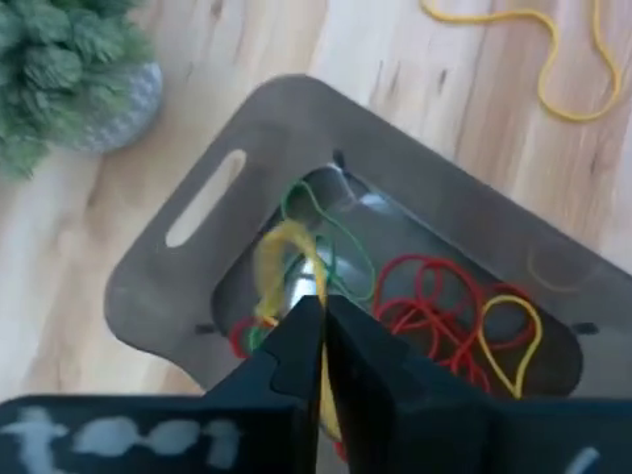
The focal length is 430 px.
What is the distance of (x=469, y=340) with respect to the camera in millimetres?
218

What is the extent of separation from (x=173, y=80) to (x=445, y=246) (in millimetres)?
214

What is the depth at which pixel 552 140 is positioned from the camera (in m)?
0.23

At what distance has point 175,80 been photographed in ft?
0.96

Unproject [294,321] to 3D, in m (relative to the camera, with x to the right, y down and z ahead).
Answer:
(-0.005, 0.018, 0.088)

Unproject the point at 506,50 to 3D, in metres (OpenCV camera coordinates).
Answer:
(0.107, -0.105, 0.247)

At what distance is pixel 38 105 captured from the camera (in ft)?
0.67

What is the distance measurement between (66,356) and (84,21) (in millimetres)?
205

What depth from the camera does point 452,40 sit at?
255 millimetres

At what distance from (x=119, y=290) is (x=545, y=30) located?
0.859ft

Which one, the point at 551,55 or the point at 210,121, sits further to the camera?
the point at 210,121

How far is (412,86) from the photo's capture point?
25.5cm

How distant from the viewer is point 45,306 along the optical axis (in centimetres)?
28.2

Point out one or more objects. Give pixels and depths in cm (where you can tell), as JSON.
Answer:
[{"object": "yellow band", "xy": [283, 263]}, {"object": "bin", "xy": [192, 263], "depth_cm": 22.1}]

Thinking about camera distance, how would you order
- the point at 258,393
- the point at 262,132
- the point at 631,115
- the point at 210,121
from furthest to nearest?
the point at 210,121, the point at 631,115, the point at 262,132, the point at 258,393

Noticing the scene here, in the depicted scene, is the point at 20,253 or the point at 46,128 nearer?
the point at 46,128

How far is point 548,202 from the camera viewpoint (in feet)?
0.74
